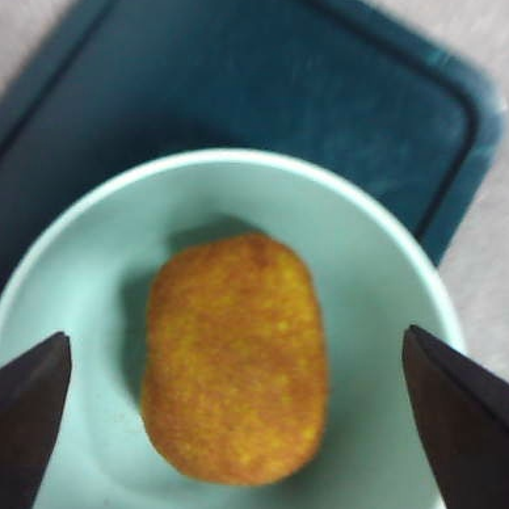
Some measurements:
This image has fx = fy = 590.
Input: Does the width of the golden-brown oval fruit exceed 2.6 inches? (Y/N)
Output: N
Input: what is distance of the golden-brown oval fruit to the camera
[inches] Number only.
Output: 6.3
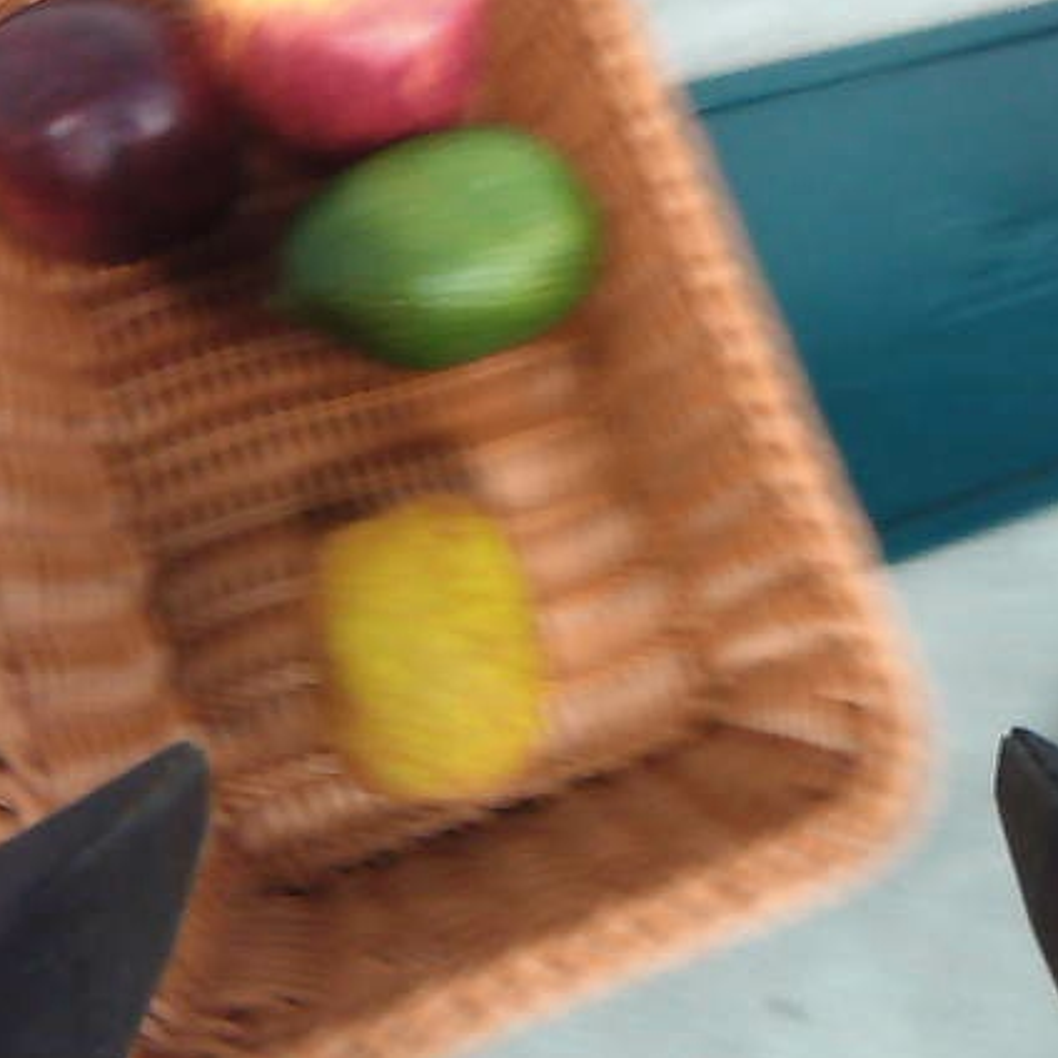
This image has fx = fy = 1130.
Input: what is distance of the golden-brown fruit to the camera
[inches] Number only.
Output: 9.7
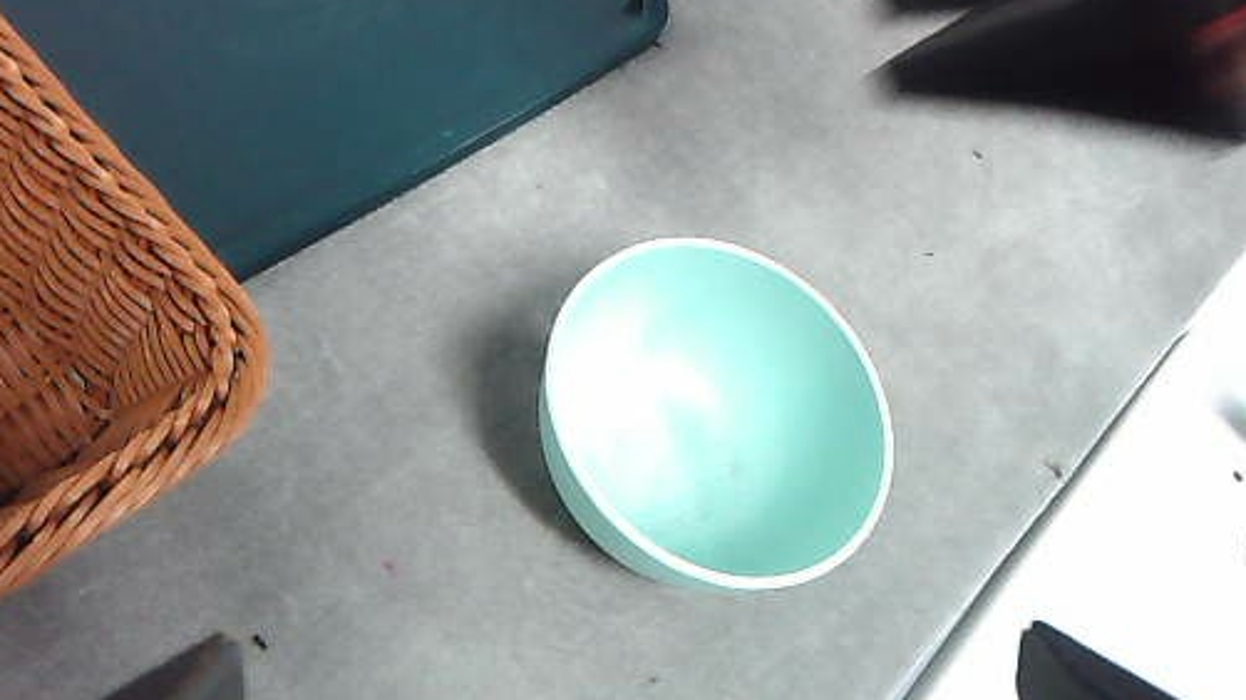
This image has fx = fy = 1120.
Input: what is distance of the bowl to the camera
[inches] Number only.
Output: 16.6
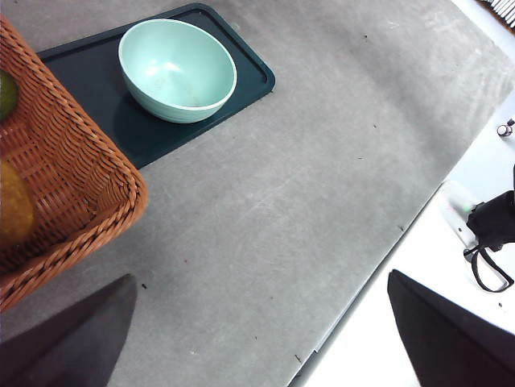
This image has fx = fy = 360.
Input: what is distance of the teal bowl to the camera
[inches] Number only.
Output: 17.1
